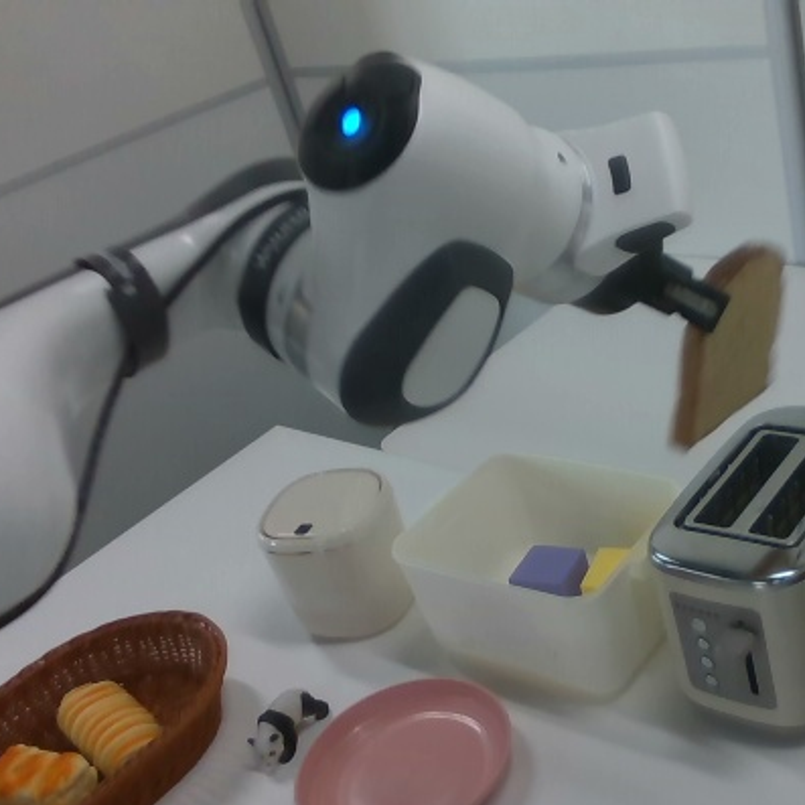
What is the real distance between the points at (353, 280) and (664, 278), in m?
0.227
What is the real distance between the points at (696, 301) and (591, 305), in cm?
7.2
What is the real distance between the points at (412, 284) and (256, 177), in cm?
13.8
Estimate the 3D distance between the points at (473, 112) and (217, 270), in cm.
17.2
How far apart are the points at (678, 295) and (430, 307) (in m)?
0.214
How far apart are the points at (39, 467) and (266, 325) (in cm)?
16.7
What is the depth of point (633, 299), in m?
0.750
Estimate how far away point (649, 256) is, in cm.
73.6
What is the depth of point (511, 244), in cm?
63.6
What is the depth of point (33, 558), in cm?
51.6
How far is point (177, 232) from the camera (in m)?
0.656
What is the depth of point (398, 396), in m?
0.624
